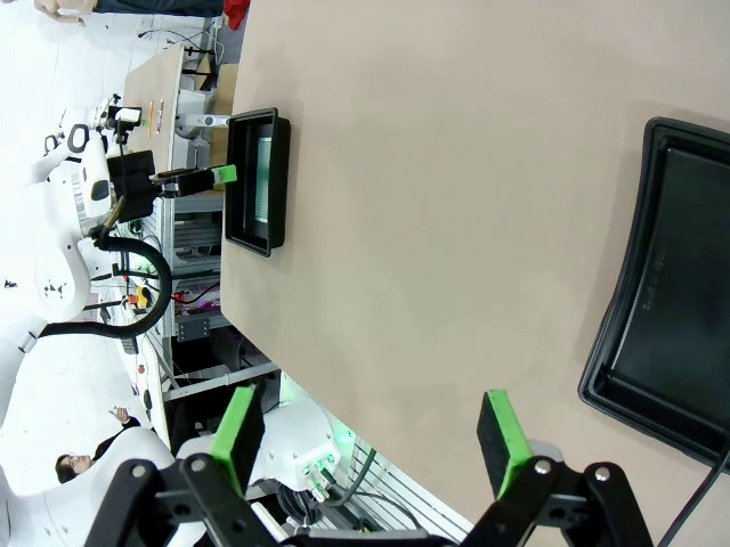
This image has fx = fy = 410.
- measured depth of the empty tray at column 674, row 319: 0.214 m
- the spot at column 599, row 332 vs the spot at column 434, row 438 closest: the spot at column 599, row 332
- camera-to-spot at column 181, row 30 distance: 2.525 m
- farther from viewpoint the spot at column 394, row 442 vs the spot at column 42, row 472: the spot at column 42, row 472
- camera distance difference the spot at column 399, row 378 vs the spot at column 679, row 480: 0.199 m
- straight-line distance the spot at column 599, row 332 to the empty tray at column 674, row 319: 0.057 m
